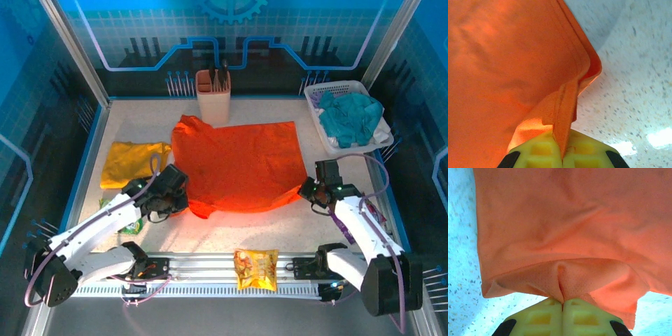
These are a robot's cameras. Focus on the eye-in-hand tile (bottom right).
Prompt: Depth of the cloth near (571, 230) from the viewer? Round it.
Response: About 18 cm from the camera.

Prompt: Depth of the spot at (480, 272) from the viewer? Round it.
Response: About 17 cm from the camera.

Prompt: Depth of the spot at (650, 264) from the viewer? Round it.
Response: About 21 cm from the camera.

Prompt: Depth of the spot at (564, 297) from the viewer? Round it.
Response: About 9 cm from the camera.

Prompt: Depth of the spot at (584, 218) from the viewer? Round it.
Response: About 18 cm from the camera.

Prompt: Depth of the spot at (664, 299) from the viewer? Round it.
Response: About 25 cm from the camera.

